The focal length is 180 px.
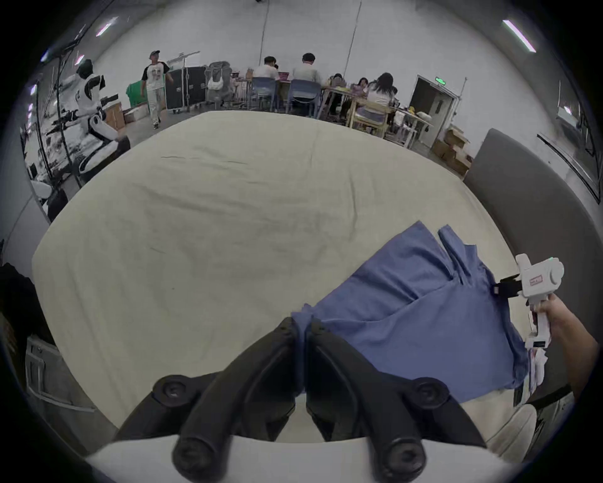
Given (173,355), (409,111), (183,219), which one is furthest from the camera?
(409,111)

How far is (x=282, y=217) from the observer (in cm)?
33.2

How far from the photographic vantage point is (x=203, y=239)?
274mm

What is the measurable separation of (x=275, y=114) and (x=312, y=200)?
39.22 inches

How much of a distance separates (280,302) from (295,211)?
18.8cm

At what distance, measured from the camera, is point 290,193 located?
0.386m

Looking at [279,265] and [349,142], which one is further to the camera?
[349,142]

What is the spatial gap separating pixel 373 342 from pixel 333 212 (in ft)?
0.843

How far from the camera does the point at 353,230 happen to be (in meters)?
0.340

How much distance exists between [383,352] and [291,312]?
139mm

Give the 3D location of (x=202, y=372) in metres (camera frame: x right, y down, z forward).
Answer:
(-0.117, 0.153, 0.151)

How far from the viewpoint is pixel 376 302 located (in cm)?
23.7

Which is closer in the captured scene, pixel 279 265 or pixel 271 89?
pixel 279 265

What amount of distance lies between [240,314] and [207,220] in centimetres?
18.8

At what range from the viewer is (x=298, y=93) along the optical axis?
2.081m

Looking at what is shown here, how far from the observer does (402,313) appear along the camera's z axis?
230 mm

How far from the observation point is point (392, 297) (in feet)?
0.807

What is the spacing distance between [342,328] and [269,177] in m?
0.366

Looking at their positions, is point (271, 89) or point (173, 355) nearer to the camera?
point (173, 355)

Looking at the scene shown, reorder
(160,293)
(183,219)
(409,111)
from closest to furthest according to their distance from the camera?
(160,293)
(183,219)
(409,111)

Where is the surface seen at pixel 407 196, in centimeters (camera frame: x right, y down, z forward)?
(33.1, -14.4, 48.6)

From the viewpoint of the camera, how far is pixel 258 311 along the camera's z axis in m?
0.216

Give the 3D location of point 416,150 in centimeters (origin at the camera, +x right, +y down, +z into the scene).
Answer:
(289.4, -231.2, 352.3)
